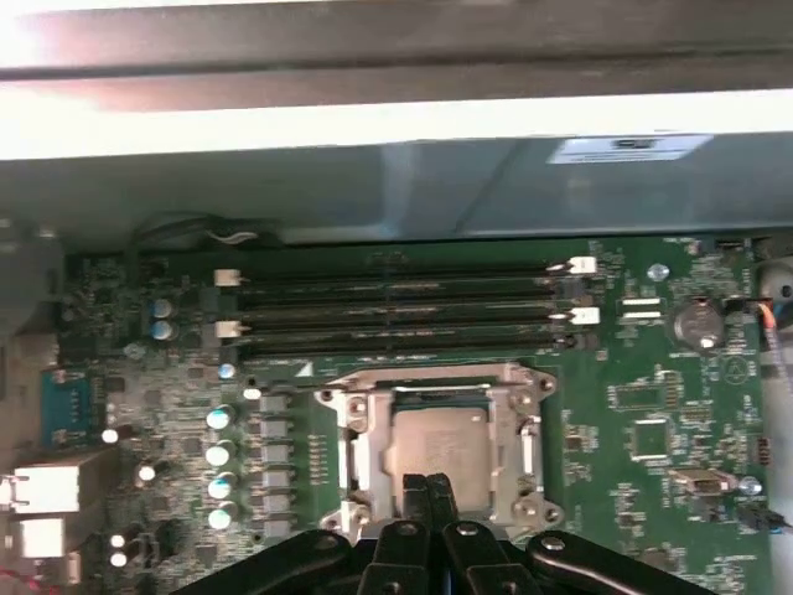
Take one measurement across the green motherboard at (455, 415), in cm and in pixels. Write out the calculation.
Actual size ≈ 29.0 cm
Opposite edges: (91, 415), (761, 415)
Apparent size = 761 − 91 = 670 px
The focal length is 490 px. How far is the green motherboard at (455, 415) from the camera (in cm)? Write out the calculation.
Distance = focal length × actual size / apparent size = 490 × 29.0 / 670 = 21.2 cm
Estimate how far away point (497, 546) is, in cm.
10.1
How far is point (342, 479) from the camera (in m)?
0.202
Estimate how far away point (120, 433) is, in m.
0.201
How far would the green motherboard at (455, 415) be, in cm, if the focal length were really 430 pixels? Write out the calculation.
Distance = focal length × actual size / apparent size = 430 × 29.0 / 670 = 18.6 cm
